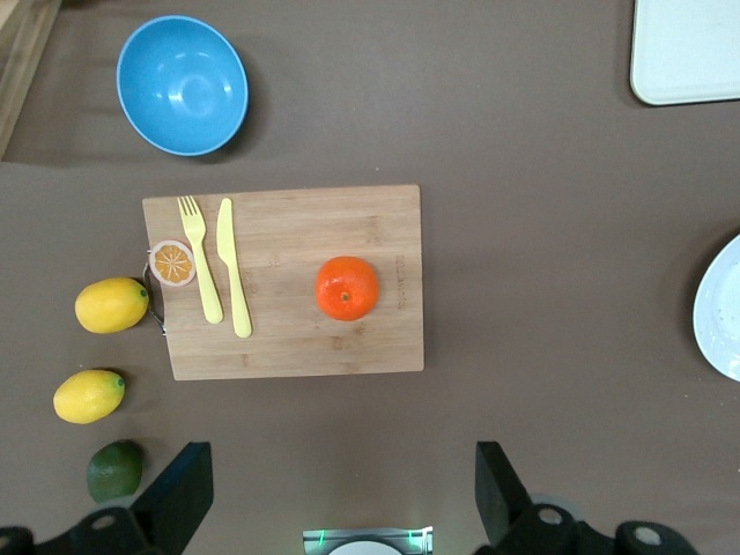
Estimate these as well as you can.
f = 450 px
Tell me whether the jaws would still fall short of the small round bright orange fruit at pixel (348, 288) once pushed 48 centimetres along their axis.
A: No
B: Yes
A
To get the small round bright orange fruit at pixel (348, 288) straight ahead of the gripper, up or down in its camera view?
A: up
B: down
A
